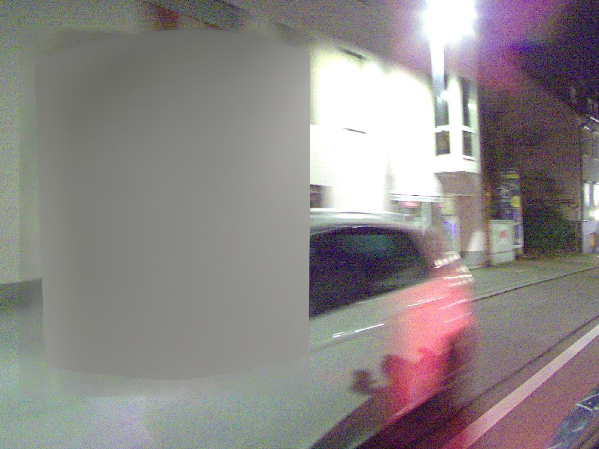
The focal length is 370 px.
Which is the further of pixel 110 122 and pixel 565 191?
pixel 565 191

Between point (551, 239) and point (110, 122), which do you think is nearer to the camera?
point (110, 122)

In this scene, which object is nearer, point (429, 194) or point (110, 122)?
point (110, 122)

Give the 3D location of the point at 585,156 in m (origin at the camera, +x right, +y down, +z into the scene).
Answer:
(15.59, -3.55, 20.69)

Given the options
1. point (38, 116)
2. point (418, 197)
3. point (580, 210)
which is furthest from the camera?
point (580, 210)

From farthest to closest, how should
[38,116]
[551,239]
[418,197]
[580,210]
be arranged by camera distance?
[580,210]
[551,239]
[418,197]
[38,116]

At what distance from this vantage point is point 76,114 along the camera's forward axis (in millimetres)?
5328

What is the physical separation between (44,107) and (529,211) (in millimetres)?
21174

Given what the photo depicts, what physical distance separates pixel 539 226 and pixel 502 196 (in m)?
3.34

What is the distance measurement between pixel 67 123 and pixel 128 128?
2.74ft

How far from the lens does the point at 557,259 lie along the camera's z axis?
1554cm

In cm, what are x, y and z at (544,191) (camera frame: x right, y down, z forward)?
(1389, -184, 2150)

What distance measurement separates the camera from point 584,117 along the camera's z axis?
20868 millimetres

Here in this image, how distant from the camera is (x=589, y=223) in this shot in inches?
803

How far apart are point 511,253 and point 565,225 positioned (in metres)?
6.15

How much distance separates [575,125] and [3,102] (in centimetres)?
2474

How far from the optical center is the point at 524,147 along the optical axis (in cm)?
2221

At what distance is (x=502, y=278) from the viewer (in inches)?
399

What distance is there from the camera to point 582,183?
2035 cm

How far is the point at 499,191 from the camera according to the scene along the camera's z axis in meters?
17.4

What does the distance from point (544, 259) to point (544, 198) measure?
503 cm

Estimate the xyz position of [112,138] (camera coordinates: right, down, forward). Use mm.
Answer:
(-2877, -1279, 5626)

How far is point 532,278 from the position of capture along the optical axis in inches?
406
